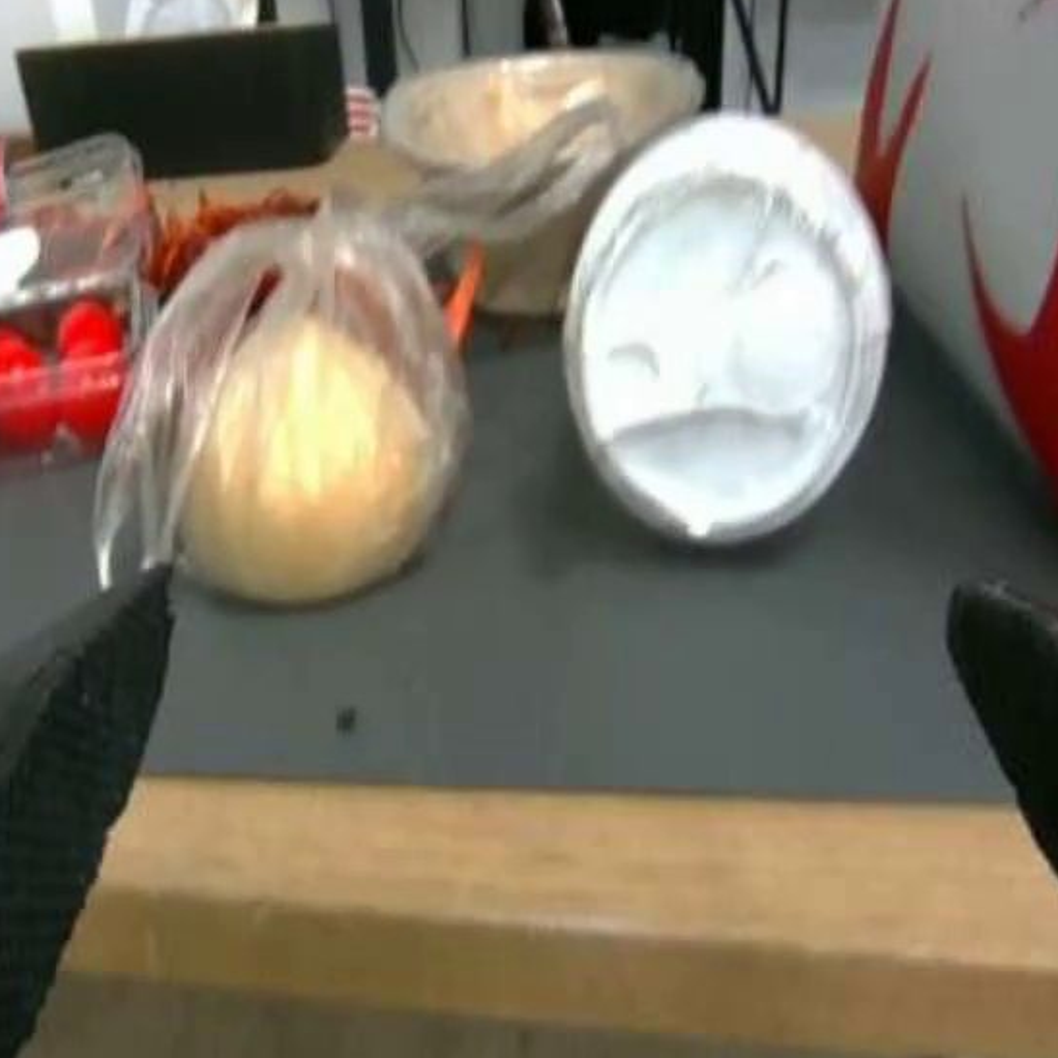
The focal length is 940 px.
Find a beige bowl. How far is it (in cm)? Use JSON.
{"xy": [451, 120], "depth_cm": 49.0}
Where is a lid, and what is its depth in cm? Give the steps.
Pixel: (728, 323)
Endpoints: (571, 306), (884, 354)
Size in the image = sqrt((884 - 571)**2 + (354 - 306)**2) = 317 px
Real size ~ 8.4 cm
Distance = focal length * real size / size in the image = 940 * 8.4 / 317 = 24.9 cm
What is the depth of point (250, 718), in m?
0.241
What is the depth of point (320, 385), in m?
0.266
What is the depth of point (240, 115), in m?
0.702
